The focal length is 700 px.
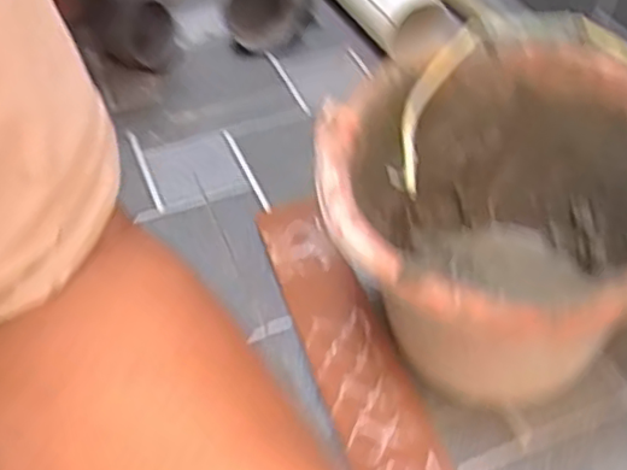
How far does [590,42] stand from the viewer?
57.4cm

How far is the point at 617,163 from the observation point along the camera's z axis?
0.567 m

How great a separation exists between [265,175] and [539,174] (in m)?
0.299

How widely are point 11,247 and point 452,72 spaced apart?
0.437 m

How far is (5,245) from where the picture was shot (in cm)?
23.2

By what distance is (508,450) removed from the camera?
1.737 feet

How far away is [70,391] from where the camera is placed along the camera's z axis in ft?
0.758

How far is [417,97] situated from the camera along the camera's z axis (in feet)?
1.940

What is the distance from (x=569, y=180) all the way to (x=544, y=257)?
7.6 cm

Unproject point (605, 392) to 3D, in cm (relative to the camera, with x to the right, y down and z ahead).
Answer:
(24.9, 13.3, 55.6)

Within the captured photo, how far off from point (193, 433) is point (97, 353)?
42 millimetres

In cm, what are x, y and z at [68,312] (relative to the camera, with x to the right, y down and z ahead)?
(-8.1, 2.7, 24.4)

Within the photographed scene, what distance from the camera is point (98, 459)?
0.724 ft

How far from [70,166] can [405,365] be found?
0.384 meters

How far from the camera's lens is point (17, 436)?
0.226 m

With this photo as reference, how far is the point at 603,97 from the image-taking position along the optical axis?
575 millimetres

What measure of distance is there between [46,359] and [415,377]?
1.265 ft

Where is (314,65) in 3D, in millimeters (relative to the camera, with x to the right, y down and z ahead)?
(5, -208, 920)
